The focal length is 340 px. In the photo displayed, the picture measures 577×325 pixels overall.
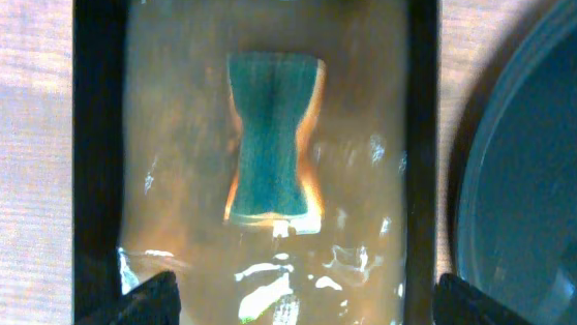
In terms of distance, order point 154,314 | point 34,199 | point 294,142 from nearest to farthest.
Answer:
point 154,314, point 294,142, point 34,199

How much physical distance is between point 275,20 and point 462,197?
0.16 meters

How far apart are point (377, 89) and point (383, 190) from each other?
6.4 centimetres

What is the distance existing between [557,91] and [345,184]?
0.15m

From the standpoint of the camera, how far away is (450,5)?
0.694ft

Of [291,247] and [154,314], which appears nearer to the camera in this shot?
[154,314]

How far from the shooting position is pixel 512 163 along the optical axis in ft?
0.66

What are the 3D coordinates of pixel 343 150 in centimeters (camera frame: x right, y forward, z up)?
(3.5, 20.9, 0.7)

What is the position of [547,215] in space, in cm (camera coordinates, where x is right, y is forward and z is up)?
(16.2, 19.9, -3.3)

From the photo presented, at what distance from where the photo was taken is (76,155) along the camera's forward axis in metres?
0.18

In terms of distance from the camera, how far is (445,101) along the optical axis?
0.21 metres

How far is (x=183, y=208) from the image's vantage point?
0.701 feet

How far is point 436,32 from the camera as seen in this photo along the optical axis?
20.7 cm

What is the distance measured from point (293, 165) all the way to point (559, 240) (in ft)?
0.57

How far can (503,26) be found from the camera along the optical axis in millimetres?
209

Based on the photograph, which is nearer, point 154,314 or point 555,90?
point 154,314

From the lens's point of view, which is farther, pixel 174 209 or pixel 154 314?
pixel 174 209

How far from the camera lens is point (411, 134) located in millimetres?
204

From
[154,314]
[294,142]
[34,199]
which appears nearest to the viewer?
[154,314]

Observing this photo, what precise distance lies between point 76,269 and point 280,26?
7.15 inches

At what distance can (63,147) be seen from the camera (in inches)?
8.71

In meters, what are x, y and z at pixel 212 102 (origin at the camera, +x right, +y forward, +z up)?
(-0.047, 0.215, 0.037)

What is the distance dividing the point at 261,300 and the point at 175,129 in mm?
120
